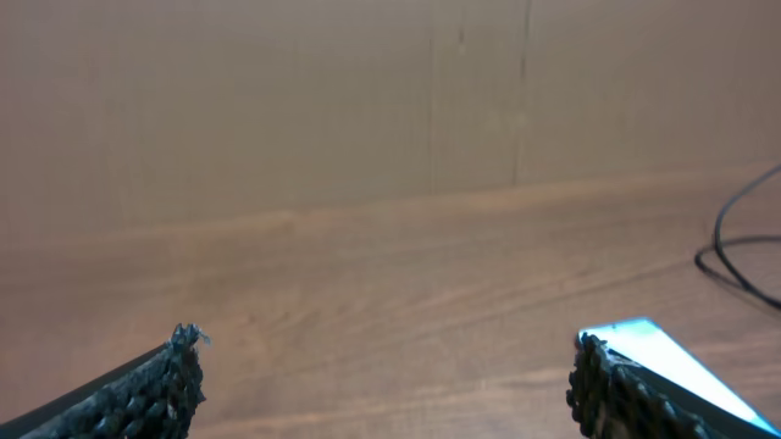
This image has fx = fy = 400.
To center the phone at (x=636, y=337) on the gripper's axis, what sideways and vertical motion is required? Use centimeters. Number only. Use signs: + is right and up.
(21.0, -16.6)

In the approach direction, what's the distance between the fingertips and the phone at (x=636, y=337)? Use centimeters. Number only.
18.9

